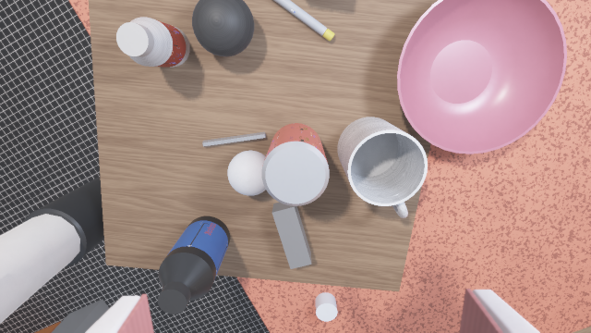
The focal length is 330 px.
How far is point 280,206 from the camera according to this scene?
17.43 inches

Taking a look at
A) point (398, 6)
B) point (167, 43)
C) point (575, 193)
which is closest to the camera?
point (167, 43)

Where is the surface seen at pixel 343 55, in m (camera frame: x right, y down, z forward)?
(0.059, -0.135, 0.406)

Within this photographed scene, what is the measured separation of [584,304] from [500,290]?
130mm

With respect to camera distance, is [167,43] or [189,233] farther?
[189,233]

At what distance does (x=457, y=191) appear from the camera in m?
0.453

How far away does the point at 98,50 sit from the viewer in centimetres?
40.8

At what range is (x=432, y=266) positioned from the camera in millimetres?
486

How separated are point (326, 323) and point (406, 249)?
0.170m

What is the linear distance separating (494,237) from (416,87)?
247 mm

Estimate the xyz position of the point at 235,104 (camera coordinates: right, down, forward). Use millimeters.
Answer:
(-76, -79, 424)

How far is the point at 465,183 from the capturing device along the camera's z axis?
450mm

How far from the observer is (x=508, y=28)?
381mm

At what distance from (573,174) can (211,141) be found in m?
0.480

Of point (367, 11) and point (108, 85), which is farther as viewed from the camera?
point (108, 85)

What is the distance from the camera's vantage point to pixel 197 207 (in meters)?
0.464

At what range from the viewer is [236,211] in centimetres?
46.5
